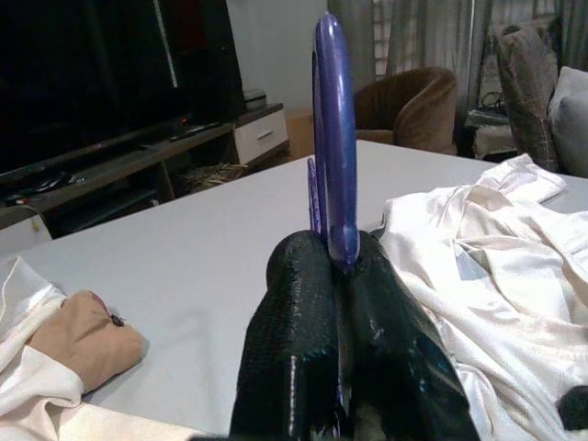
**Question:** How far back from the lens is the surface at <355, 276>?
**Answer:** Somewhere near 7.1 centimetres.

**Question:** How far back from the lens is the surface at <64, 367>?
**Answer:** Somewhere near 26.7 centimetres.

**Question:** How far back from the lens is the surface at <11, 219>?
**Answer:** Somewhere near 101.1 centimetres.

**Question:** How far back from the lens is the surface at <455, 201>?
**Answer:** Somewhere near 40.4 centimetres.

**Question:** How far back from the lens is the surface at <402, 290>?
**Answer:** Somewhere near 6.8 centimetres.

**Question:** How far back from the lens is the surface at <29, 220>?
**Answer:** Somewhere near 105.0 centimetres.

